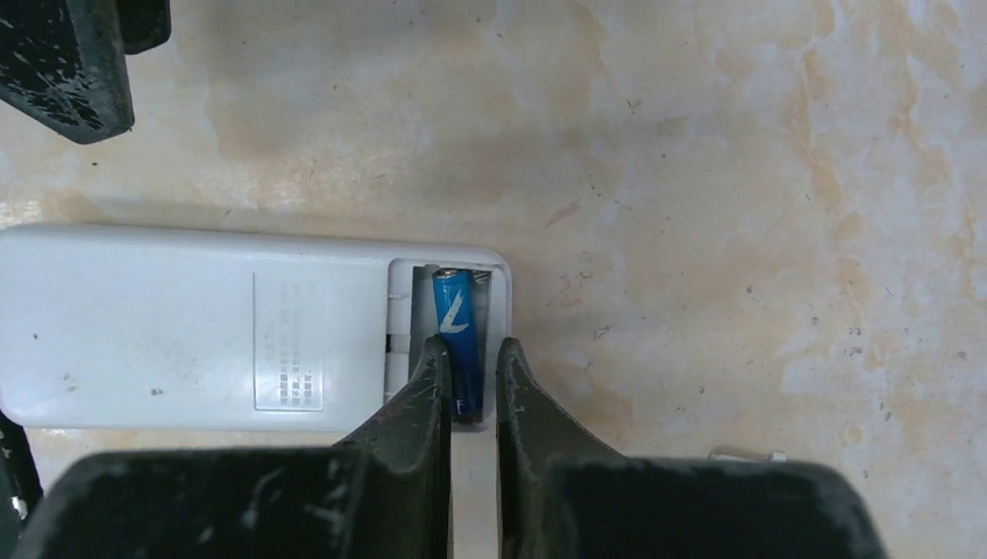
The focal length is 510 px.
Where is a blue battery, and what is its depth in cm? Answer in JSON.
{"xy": [451, 280], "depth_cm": 13.8}
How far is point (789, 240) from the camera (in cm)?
15.8
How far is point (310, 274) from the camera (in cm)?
13.1
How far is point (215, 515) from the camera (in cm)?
3.1
